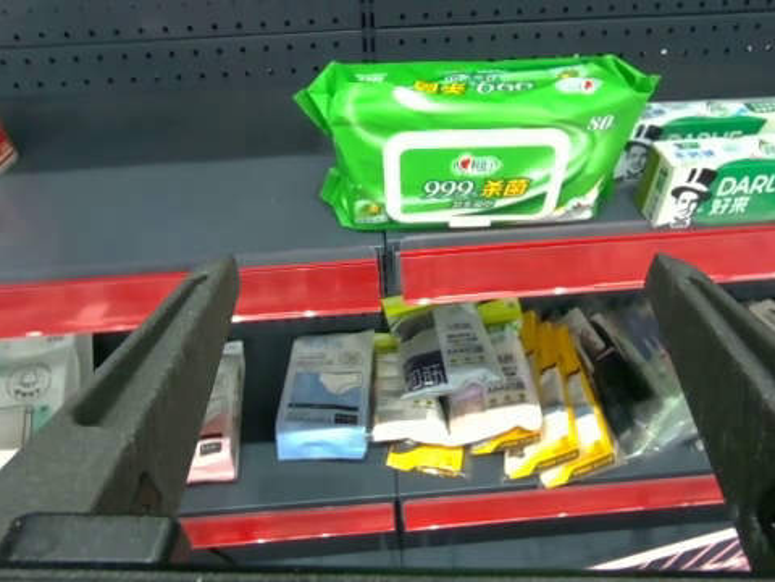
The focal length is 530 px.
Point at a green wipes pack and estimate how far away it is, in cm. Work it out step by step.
Position in the image: (481, 143)
Edges: (334, 146), (625, 139)
Span in pixels = √((625 − 334)² + (146 − 139)²) = 291 px
Physical span ≈ 15.4 cm
Depth = focal length × physical span ÷ span in pixels = 530 × 15.4 ÷ 291 = 28.0 cm
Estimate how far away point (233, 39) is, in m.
0.511
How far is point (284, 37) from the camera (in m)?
0.512
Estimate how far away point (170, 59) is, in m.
0.522
